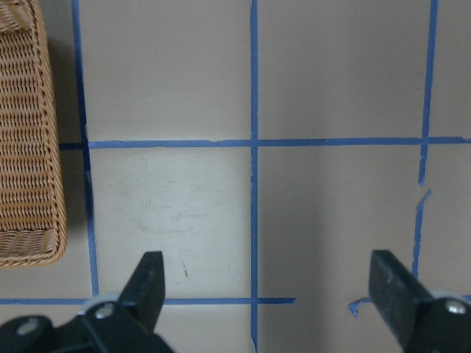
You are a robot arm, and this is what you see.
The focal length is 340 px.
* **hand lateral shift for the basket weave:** Left: 0.306 m
